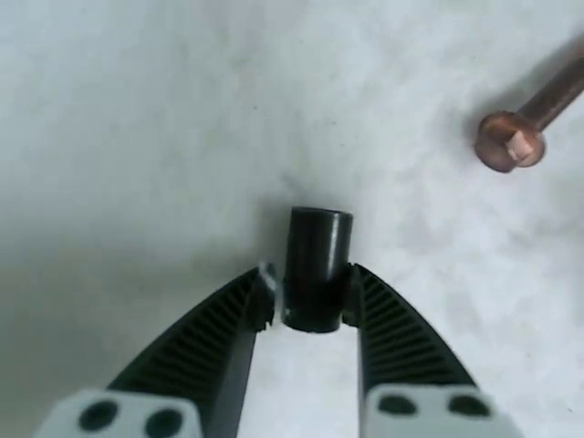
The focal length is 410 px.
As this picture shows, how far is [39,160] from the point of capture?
0.11 m

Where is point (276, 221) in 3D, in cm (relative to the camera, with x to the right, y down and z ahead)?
(-0.7, 0.1, 11.7)

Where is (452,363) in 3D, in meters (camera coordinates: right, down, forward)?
(0.032, 0.030, 0.087)

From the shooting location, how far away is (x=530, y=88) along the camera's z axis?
126 millimetres

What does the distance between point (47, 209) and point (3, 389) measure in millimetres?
49

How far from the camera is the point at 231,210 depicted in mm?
115

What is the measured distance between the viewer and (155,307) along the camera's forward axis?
11.3 centimetres

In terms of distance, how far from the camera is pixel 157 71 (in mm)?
111

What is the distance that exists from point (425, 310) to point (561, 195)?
5.6cm

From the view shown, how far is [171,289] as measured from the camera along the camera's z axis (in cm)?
11.3

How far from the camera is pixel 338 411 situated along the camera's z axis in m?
0.12

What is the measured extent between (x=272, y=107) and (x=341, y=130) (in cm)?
2.1

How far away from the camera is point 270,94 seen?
116 mm

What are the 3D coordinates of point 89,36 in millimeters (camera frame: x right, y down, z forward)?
(-55, -48, 108)

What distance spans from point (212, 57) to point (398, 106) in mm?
55

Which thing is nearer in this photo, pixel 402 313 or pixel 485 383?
pixel 402 313

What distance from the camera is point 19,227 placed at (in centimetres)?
10.7

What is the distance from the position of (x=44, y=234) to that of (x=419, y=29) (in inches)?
4.66

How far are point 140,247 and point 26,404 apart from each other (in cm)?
5.1
